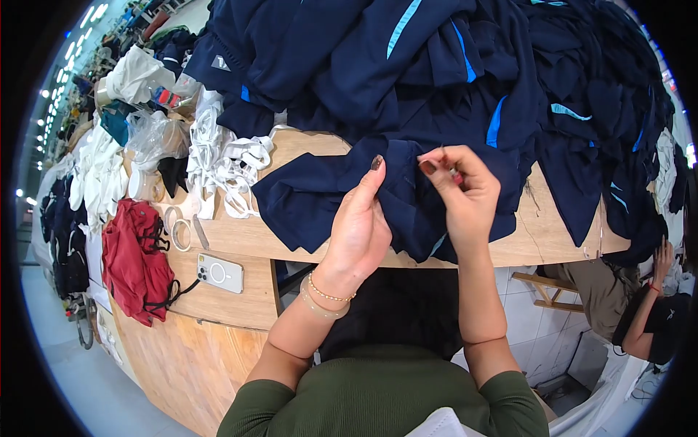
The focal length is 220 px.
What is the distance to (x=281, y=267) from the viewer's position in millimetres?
505

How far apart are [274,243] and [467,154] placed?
402 millimetres

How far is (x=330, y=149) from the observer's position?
44.2 cm

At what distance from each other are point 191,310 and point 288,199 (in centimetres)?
50.1

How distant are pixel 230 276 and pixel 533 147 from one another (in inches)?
31.36

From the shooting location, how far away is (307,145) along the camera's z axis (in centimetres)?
45.3

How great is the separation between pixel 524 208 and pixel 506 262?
5.19 inches

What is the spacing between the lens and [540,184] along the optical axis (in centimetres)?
40.6

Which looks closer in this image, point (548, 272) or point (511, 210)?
point (511, 210)

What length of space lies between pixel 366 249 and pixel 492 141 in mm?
285

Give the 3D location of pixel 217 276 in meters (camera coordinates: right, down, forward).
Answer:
(-0.372, 0.153, 0.482)

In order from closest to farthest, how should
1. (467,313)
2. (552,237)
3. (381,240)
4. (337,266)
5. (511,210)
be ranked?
(337,266), (381,240), (467,313), (511,210), (552,237)

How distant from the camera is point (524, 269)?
1177 mm

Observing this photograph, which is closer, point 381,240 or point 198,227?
point 381,240

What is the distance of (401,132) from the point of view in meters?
0.328

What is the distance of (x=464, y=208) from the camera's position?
0.648 ft

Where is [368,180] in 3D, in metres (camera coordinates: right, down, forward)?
(0.009, -0.038, 0.220)

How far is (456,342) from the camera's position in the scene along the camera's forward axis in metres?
0.380

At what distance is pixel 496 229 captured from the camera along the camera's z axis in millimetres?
344

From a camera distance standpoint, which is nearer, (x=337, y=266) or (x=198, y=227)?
(x=337, y=266)

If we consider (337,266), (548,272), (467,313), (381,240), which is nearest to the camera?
(337,266)

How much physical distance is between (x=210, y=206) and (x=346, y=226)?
40.8 cm

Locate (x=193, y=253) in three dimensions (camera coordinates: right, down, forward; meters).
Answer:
(-0.475, 0.101, 0.501)
